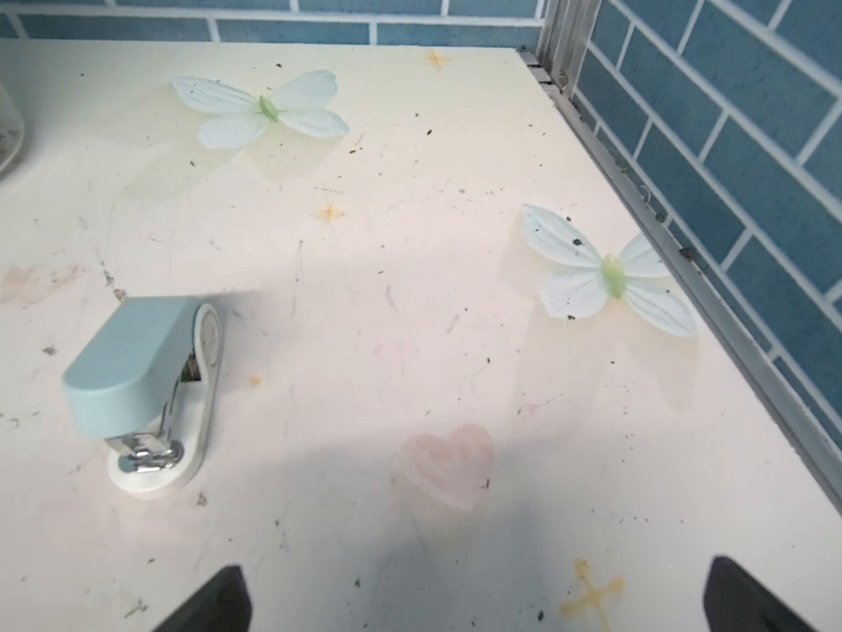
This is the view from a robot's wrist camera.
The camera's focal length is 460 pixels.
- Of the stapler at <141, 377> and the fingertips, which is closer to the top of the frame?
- The stapler at <141, 377> is nearer the top of the frame than the fingertips.
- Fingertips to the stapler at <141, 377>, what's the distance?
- It's 107 millimetres.
